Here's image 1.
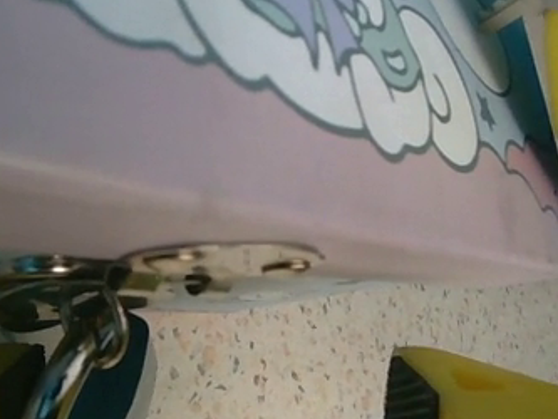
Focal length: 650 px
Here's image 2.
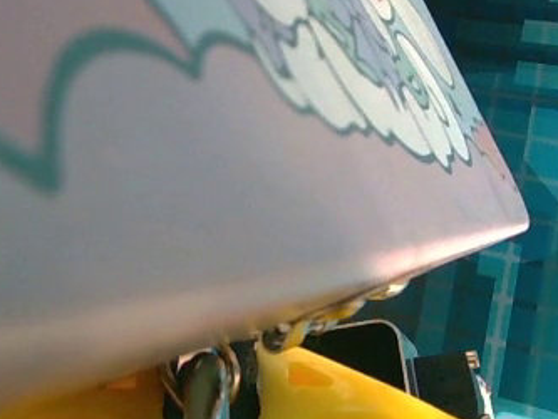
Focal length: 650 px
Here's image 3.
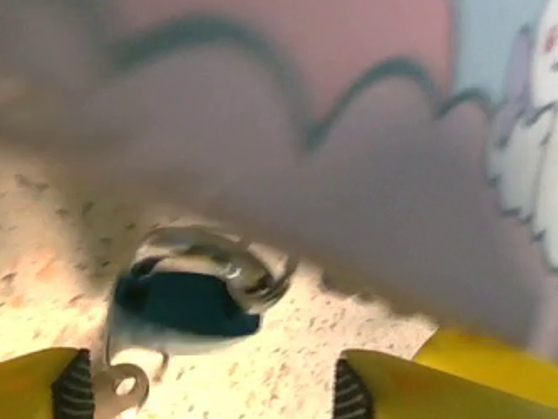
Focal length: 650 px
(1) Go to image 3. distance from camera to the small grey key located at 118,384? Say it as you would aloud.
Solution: fourteen centimetres
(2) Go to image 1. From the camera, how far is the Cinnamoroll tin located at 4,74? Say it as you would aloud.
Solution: three centimetres
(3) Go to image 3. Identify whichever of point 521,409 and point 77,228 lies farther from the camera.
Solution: point 77,228
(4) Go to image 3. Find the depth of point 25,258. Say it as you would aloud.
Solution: eleven centimetres
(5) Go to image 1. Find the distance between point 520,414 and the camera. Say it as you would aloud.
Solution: eight centimetres
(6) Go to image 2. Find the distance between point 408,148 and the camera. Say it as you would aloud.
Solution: twelve centimetres
